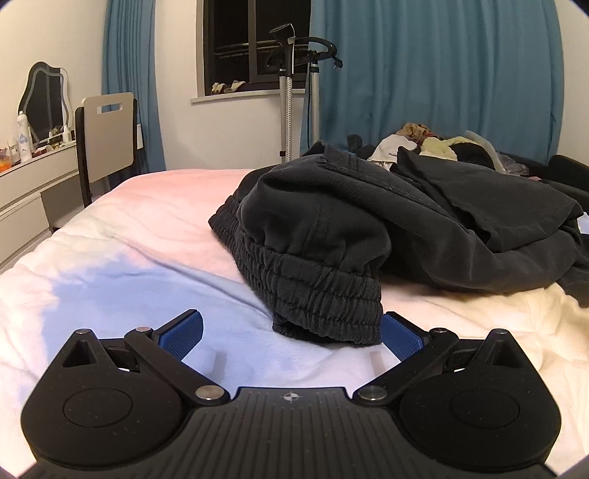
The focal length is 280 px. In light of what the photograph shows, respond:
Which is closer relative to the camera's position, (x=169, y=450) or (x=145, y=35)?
(x=169, y=450)

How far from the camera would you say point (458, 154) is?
96.7cm

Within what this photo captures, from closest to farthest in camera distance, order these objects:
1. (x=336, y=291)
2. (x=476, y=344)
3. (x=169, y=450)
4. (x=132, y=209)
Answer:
(x=169, y=450), (x=476, y=344), (x=336, y=291), (x=132, y=209)

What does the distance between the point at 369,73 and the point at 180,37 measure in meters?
1.174

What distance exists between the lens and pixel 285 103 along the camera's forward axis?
1.151m

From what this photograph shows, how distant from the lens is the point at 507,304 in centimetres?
21.8

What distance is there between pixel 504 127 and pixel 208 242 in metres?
1.771

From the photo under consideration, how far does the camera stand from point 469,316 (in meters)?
0.213

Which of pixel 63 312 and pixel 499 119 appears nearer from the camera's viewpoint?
pixel 63 312

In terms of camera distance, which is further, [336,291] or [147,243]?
[147,243]

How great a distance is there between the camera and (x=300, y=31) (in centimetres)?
124.4

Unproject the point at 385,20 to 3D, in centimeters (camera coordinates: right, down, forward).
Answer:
(49.2, -120.2, 101.9)

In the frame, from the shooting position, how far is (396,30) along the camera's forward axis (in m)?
1.044

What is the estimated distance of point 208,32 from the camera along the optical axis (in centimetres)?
129.0

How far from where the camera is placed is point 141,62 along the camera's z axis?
1.248 m

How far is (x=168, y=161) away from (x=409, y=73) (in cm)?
158.5

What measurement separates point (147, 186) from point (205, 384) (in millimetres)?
502

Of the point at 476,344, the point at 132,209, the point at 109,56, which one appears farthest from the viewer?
the point at 109,56

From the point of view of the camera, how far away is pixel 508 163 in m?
1.123

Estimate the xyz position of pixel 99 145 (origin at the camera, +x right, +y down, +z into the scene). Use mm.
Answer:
(-763, -402, 835)

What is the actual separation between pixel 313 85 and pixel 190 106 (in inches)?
34.70

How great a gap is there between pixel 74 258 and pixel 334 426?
373 mm

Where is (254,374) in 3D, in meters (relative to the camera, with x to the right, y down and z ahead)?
(-0.026, 0.089, 0.177)
